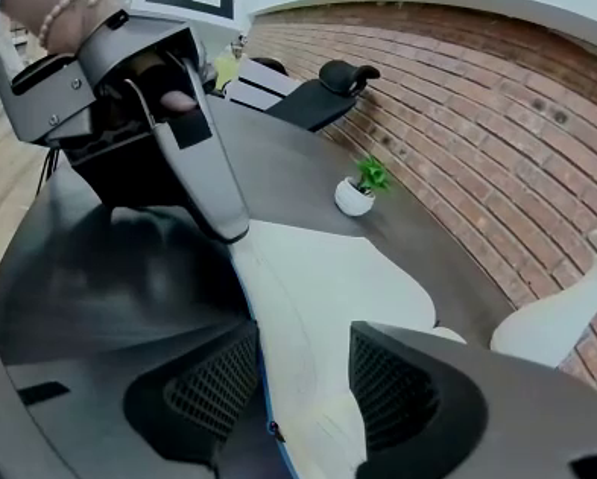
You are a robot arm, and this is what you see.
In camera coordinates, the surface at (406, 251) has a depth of 36.5 centimeters.
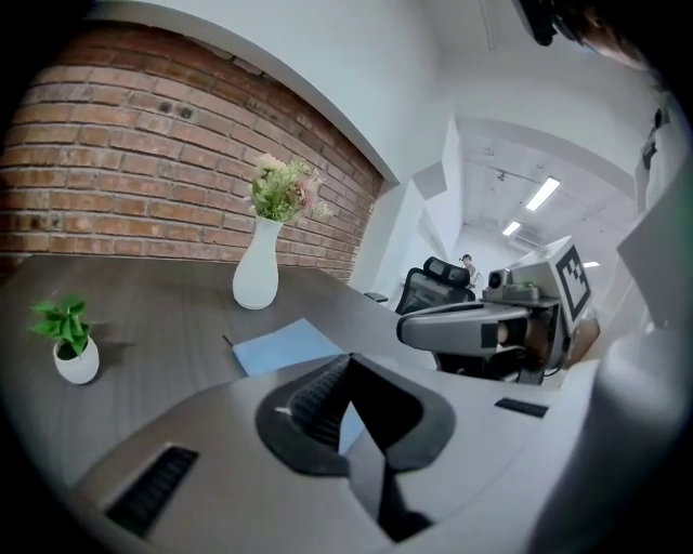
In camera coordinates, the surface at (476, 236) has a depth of 441.4 centimeters.
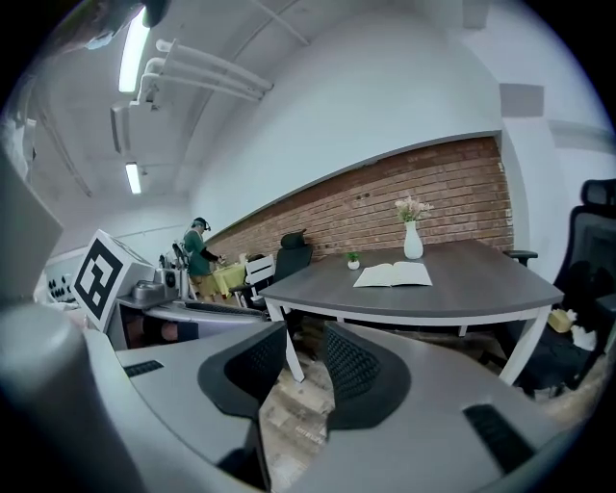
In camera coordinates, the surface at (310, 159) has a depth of 113.1 centimeters.
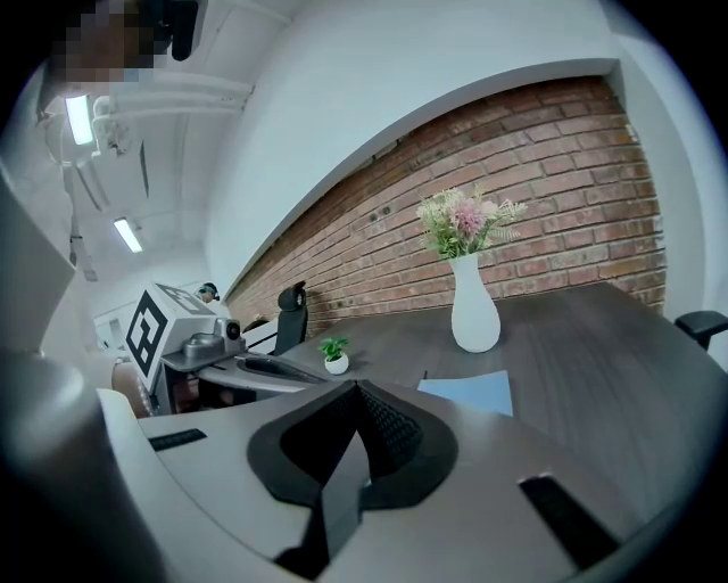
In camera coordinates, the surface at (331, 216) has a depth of 85.9 centimeters.
